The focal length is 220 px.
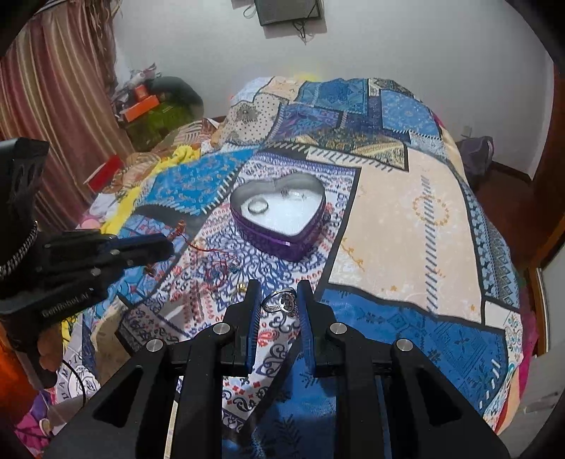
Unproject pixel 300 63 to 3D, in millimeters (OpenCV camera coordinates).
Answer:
(170, -1153, 1137)

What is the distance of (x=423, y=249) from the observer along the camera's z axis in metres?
0.192

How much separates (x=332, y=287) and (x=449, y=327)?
114 mm

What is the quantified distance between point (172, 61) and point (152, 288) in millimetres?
2002

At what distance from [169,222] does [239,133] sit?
1.453 feet

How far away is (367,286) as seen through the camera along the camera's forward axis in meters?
0.166

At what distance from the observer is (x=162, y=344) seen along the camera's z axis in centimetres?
6.4

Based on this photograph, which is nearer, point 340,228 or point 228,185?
point 340,228

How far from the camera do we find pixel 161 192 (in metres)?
0.354

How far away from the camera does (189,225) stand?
268 mm

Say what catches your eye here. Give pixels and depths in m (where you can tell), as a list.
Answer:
- purple heart-shaped tin (283, 243): 0.189 m
- small gold ring (241, 287)
- silver ring (281, 300)
- silver band (258, 206)
- striped curtain (53, 106)

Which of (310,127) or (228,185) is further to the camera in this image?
(310,127)

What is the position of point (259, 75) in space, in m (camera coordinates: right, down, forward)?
(-0.118, -1.152, 1.287)

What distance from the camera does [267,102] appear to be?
25.30 inches

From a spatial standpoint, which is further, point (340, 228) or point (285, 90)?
point (285, 90)

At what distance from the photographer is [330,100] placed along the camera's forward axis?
0.648 meters

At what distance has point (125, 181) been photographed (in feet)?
2.739

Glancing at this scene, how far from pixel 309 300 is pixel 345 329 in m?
0.026
